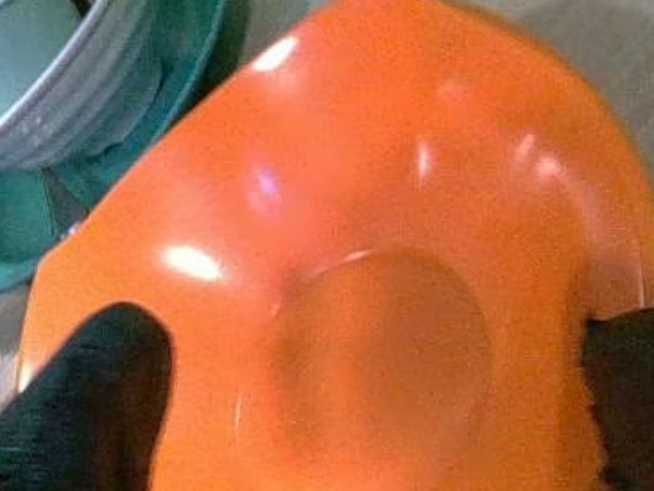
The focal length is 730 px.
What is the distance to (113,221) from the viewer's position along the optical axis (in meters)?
0.231

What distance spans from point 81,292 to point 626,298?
6.62 inches

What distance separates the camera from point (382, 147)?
20.0 cm

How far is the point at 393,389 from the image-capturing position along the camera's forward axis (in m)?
0.192

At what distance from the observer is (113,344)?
0.089 m

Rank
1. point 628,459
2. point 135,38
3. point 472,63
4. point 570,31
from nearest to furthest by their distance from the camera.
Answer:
1. point 628,459
2. point 472,63
3. point 570,31
4. point 135,38

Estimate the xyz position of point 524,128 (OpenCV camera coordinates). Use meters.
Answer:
(0.041, -0.024, 0.152)

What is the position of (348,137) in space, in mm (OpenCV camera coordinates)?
(6, -30, 206)

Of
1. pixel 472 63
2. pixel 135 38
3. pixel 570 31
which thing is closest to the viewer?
pixel 472 63

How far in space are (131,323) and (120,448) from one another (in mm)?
22

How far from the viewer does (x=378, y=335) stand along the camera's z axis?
20.2 centimetres

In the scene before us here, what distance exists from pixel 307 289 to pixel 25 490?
161 mm

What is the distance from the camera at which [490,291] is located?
17.7cm

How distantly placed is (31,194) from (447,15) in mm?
285

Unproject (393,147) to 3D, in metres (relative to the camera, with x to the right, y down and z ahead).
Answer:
(0.018, -0.026, 0.198)

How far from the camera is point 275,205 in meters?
0.222

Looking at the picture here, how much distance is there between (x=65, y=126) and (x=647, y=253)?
0.259 metres

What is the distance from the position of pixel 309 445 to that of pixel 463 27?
0.117 metres

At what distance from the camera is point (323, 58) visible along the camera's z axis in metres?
0.205

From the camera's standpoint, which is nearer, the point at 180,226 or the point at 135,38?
the point at 180,226

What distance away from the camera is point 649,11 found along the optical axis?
0.676 feet

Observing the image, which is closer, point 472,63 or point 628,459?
point 628,459

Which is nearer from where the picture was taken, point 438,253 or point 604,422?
point 604,422
